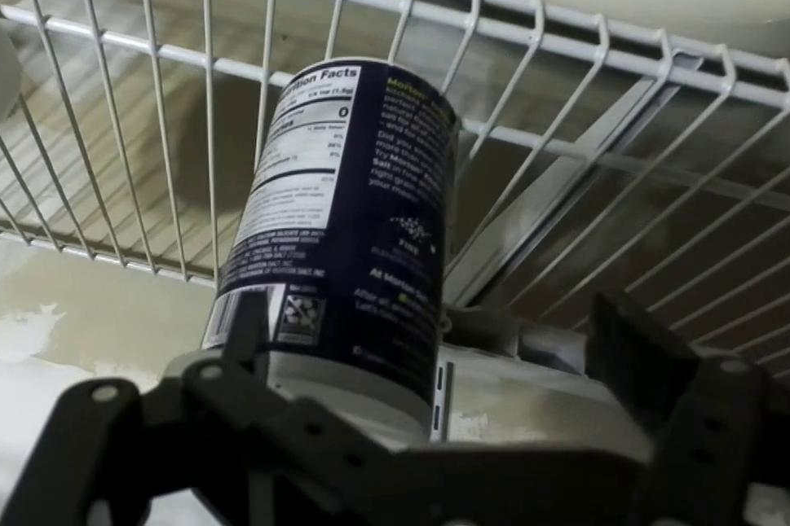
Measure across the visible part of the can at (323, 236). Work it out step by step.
Actual size ≈ 7.8 cm
Endpoints: (242, 215), (443, 267)
Size in pixels = sqrt((443 - 242)^2 + (267 - 215)^2) = 208 px
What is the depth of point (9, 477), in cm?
41.4
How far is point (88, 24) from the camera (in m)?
0.259
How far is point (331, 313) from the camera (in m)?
0.187
